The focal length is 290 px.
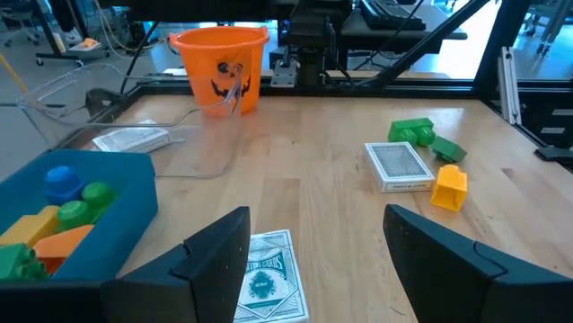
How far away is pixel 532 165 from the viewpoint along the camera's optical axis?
0.409m

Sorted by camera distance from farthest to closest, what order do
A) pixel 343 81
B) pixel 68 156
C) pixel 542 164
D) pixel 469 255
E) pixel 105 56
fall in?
pixel 105 56 > pixel 343 81 > pixel 542 164 > pixel 68 156 > pixel 469 255

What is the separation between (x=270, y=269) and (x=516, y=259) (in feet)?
0.697

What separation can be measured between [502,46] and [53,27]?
468.7 centimetres

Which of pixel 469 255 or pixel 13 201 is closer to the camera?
pixel 469 255

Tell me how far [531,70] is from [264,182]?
11.821 feet

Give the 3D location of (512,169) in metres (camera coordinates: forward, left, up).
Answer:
(0.400, -0.316, -0.011)

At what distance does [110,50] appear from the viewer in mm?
3736

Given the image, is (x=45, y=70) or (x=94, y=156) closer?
(x=94, y=156)

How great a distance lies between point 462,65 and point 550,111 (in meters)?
0.223

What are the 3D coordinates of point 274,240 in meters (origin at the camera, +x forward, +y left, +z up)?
(0.278, 0.012, -0.076)

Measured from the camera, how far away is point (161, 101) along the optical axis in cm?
60.5

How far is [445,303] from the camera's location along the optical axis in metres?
0.070

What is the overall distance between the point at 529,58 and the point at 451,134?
374.8 centimetres

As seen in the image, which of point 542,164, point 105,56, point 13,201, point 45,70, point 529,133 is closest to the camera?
point 13,201

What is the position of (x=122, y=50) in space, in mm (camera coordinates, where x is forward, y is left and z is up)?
(3788, 2138, 1441)

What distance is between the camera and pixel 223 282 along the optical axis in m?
0.076

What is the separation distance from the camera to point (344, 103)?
0.593 metres

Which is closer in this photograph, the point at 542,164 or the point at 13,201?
the point at 13,201

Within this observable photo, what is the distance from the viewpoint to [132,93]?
599 mm

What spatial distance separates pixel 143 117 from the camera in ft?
1.776

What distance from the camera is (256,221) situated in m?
0.325

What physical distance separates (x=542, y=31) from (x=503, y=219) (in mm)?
4960
